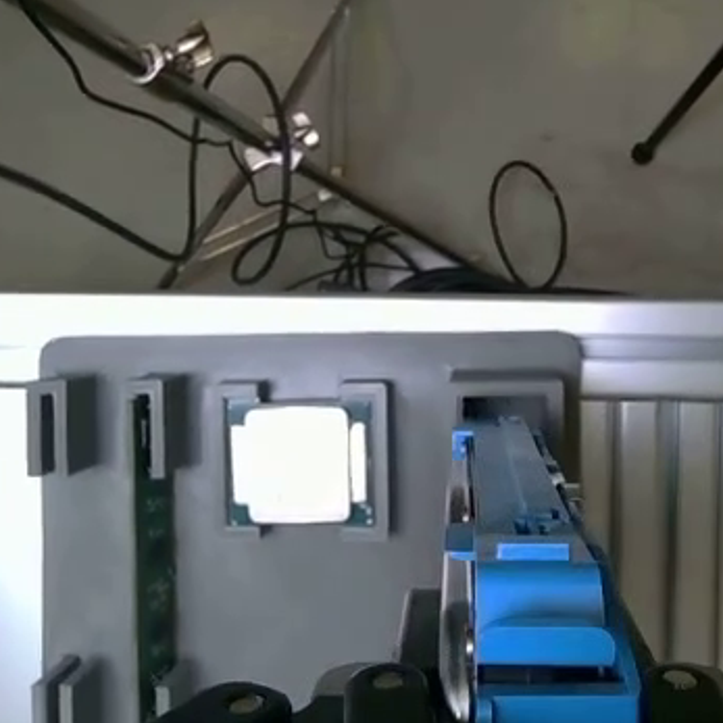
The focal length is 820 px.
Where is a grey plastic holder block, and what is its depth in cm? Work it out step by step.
Position in the image: (61, 403)
Endpoints: (62, 378), (62, 471)
Span in pixels = 471 - 378 = 93 px
Actual span ≈ 3.4 cm
Distance = focal length * actual span / span in pixels = 820 * 3.4 / 93 = 30.0 cm
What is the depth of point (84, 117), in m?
1.163
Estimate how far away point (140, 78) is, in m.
0.492
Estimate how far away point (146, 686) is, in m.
0.294
